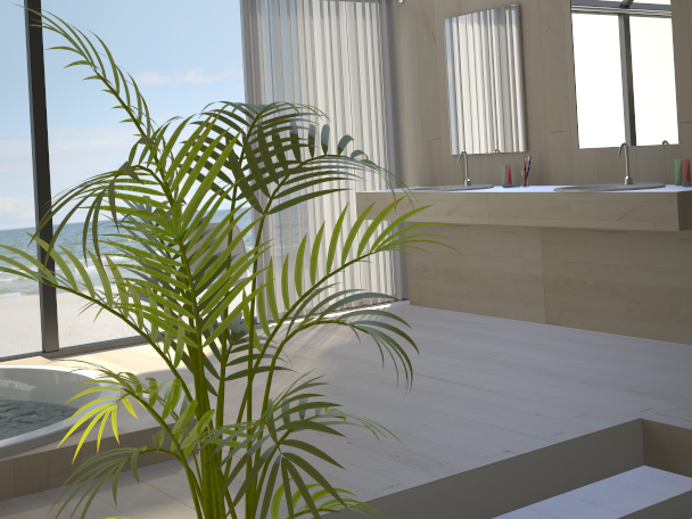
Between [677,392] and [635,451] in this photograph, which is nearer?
[635,451]

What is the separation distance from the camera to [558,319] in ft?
18.7

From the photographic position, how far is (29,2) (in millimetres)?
5332

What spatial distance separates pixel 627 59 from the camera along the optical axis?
526 centimetres

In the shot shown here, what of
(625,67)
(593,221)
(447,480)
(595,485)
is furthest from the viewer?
(625,67)

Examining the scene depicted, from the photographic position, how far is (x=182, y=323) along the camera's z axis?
1816mm

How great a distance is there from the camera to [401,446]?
3590 mm

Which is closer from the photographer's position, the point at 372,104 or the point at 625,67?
the point at 625,67

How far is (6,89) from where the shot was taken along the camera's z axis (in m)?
15.2

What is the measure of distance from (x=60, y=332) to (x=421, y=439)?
1303 centimetres

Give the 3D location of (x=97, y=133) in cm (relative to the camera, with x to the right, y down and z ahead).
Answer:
(-393, -198, 1576)

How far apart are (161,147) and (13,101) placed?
2.39 m

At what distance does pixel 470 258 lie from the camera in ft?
20.4

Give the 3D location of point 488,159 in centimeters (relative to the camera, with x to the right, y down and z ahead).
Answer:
(88, -61, 618)

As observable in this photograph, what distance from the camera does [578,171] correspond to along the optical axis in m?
5.62

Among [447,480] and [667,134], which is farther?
[667,134]

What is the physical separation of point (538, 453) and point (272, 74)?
11.2 ft

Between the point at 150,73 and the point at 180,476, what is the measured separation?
1338 cm

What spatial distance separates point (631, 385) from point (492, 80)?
2400 millimetres

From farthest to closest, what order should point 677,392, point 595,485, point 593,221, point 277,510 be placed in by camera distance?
point 593,221 → point 677,392 → point 595,485 → point 277,510

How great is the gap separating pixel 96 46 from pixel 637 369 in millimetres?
12837

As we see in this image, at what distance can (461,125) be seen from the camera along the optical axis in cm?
632

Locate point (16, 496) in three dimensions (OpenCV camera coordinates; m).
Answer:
(-1.04, 0.74, 3.26)
